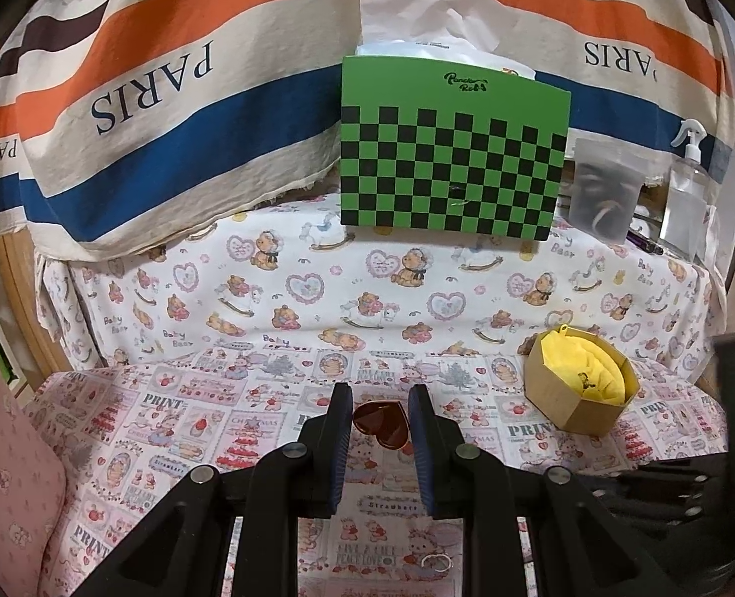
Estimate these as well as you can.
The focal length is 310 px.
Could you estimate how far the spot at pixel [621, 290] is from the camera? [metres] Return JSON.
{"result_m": 0.259}
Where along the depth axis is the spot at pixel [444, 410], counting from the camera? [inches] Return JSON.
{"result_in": 9.6}
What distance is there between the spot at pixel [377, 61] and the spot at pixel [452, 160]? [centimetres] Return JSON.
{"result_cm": 9.0}
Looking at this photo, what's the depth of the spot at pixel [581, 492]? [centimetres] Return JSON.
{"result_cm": 5.1}
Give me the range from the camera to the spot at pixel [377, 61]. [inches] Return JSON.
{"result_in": 6.4}
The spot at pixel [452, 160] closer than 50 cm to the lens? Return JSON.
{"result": true}
